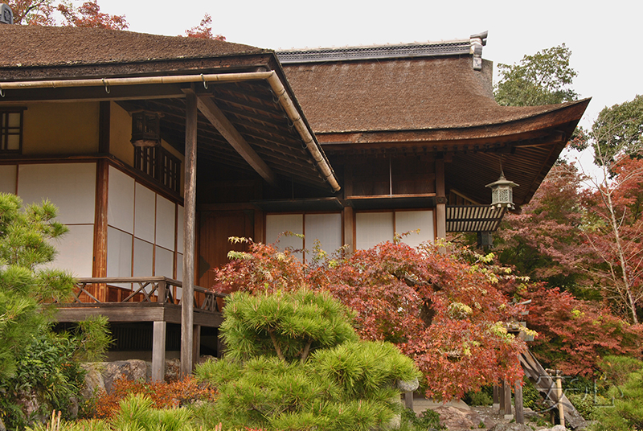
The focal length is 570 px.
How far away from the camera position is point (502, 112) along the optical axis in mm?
9328

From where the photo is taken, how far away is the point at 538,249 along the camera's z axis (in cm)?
1659

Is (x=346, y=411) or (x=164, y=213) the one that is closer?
(x=346, y=411)

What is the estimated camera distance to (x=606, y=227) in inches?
645

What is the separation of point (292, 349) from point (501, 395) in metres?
9.35

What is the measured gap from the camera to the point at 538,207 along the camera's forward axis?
17.0 meters

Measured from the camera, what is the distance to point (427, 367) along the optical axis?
621 centimetres

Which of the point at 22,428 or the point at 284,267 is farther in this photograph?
the point at 284,267

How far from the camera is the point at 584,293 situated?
16469 millimetres

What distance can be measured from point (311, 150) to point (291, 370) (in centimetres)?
436

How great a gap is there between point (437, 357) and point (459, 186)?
20.5 ft

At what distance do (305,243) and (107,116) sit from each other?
410 centimetres

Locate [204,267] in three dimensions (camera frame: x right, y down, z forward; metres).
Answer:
(-2.16, 0.96, 10.58)

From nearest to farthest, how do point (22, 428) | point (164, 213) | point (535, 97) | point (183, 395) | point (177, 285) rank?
1. point (22, 428)
2. point (183, 395)
3. point (177, 285)
4. point (164, 213)
5. point (535, 97)

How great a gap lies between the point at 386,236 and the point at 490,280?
3082 millimetres

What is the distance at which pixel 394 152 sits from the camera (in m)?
9.65

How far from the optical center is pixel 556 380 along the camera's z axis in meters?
9.94

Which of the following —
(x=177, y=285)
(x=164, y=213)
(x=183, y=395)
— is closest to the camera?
(x=183, y=395)

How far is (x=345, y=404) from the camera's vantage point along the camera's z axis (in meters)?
3.44

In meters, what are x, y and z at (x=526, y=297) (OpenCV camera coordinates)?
(4.97, 1.98, 13.88)

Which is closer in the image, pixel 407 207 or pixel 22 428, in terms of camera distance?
pixel 22 428

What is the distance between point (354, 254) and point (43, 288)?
4.01 meters

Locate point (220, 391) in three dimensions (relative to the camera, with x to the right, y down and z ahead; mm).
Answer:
(-624, 1087, 3549)
